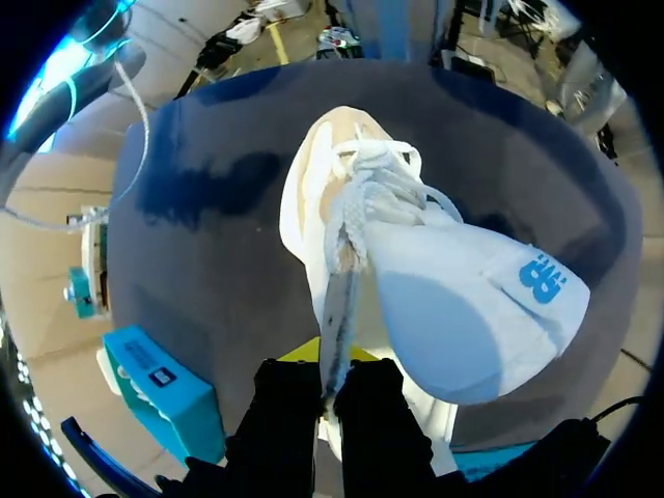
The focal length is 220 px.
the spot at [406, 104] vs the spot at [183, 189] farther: the spot at [183, 189]
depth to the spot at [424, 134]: 9.1 inches
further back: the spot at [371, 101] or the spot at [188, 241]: the spot at [188, 241]
